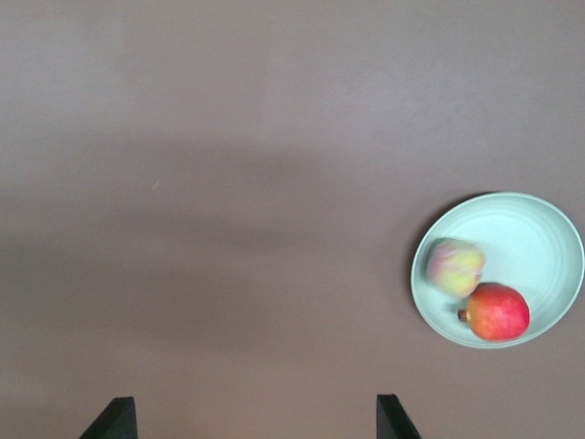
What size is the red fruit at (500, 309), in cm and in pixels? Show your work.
Actual size ≈ 7.5 cm
Edges: (480, 336), (515, 290)
Apparent size = sqrt((515 - 480)^2 + (336 - 290)^2) = 58 px
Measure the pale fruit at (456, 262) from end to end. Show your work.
Actual size ≈ 7.3 cm
Edges: (446, 293), (464, 241)
Apparent size = sqrt((464 - 446)^2 + (293 - 241)^2) = 55 px
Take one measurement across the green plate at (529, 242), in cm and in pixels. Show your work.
Actual size ≈ 23.2 cm
Edges: (411, 270), (584, 270)
Apparent size = 584 - 411 = 173 px
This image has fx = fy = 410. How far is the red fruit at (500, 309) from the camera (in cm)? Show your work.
Depth = focal length * actual size / apparent size = 410 * 7.5 / 58 = 53.0 cm
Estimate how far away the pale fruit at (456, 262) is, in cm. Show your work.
Depth = focal length * actual size / apparent size = 410 * 7.3 / 55 = 54.4 cm
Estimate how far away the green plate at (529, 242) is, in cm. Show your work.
Depth = focal length * actual size / apparent size = 410 * 23.2 / 173 = 55.0 cm
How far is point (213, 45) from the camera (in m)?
0.538
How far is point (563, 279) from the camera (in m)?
0.566
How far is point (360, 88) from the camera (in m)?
0.533
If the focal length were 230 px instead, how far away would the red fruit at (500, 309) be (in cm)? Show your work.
Depth = focal length * actual size / apparent size = 230 * 7.5 / 58 = 29.7 cm
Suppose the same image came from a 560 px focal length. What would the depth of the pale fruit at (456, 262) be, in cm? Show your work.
Depth = focal length * actual size / apparent size = 560 * 7.3 / 55 = 74.3 cm
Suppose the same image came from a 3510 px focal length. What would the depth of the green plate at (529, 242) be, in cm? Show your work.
Depth = focal length * actual size / apparent size = 3510 * 23.2 / 173 = 470.7 cm
